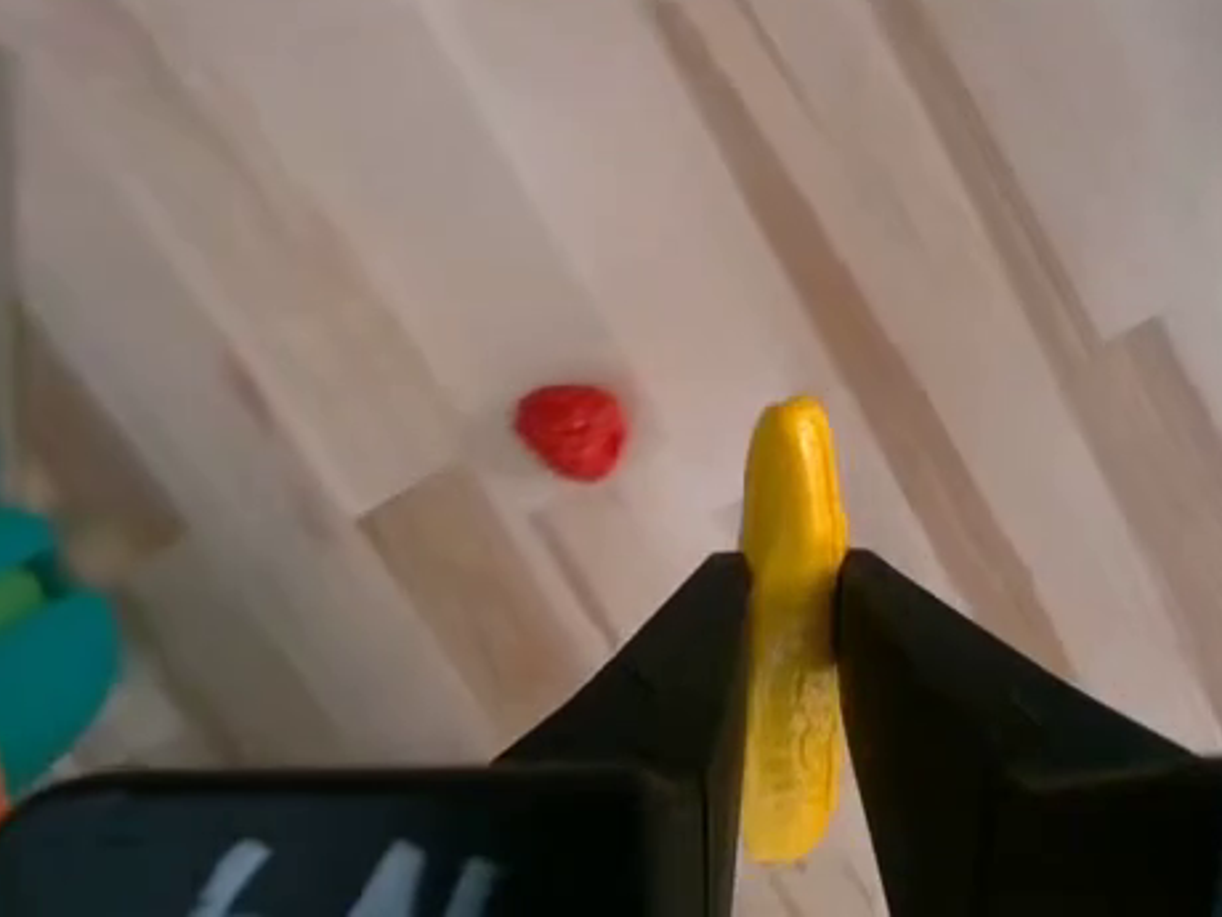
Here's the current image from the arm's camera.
For the red berry, the width is 2.5 cm.
The camera sees the red berry at a depth of 19.9 cm.
